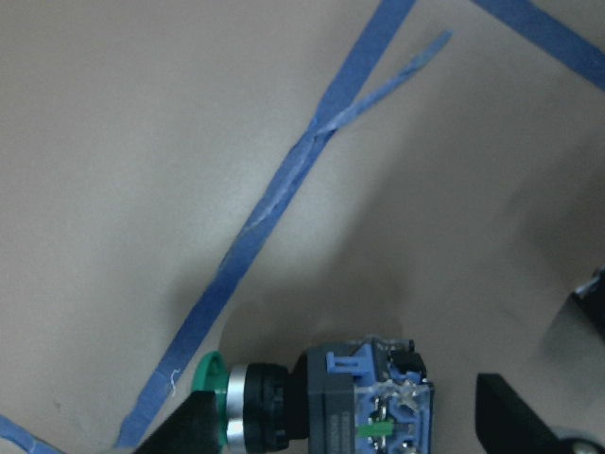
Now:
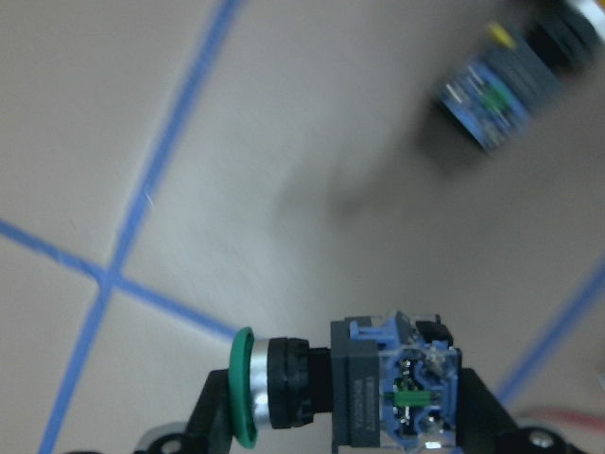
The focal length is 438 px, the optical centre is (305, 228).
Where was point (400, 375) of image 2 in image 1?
moved
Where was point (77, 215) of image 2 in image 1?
[59, 389]
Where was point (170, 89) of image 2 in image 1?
[222, 243]
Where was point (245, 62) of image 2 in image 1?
[331, 223]
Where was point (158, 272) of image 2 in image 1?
out of view
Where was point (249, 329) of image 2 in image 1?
moved
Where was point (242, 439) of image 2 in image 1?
moved
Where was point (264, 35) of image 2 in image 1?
[363, 192]
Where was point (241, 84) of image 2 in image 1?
[322, 249]
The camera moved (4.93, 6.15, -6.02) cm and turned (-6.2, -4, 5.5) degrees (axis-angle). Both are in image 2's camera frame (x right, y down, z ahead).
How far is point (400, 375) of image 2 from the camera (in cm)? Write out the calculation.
Same point in image 1: it moved, so can't triangulate
Depth ≈ 13.4 cm
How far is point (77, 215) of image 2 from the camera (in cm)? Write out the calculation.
Same point in image 1: (59, 389)
Lens distortion: small
With the camera's turn undone = (59, 389) rotated by (6.2, 4, -5.5) degrees = (118, 352)
Shift in y = 352 - 215 = 137 px
Pixels from centre = 352 - 228 = 124 px
Depth = (focal length * move down - pixels from centre * move ahead) / shift = (438 * 6.15 - 124 * (-6.02)) / 137 = (2693.7 - (-746.48)) / 137 = 3440.18 / 137 = 25.1 cm
